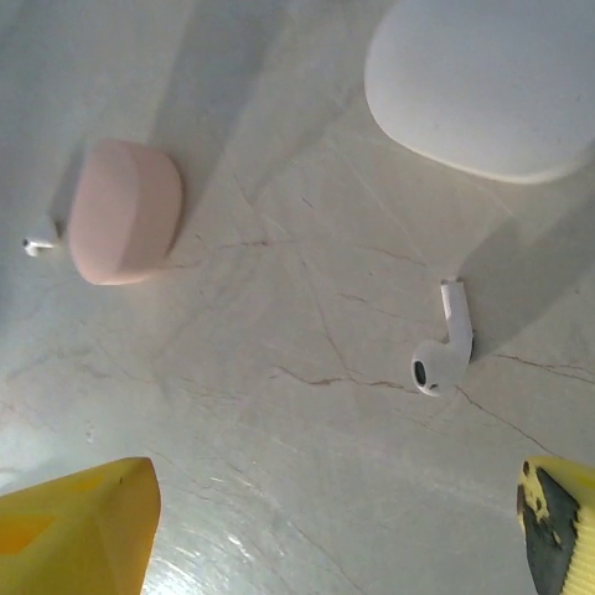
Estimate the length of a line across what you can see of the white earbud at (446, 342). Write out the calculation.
True size ~ 3.0 cm
Opposite edges: (427, 394), (465, 295)
Size in pixels = sqrt((465 - 427)**2 + (394 - 295)**2) = 106 px
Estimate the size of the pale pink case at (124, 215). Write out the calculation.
True size ~ 5.6 cm
Opposite edges: (107, 284), (142, 145)
Size in pixels = sqrt((142 - 107)**2 + (284 - 145)**2) = 143 px
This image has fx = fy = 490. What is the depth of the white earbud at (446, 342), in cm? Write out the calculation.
Depth = focal length * true size / size in pixels = 490 * 3.0 / 106 = 13.9 cm
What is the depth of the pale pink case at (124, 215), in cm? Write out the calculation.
Depth = focal length * true size / size in pixels = 490 * 5.6 / 143 = 19.2 cm
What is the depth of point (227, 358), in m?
0.19
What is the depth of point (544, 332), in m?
0.13
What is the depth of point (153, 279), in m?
0.21
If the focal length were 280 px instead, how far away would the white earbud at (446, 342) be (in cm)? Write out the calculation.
Depth = focal length * true size / size in pixels = 280 * 3.0 / 106 = 7.9 cm
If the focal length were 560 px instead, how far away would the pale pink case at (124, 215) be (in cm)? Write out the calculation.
Depth = focal length * true size / size in pixels = 560 * 5.6 / 143 = 21.9 cm
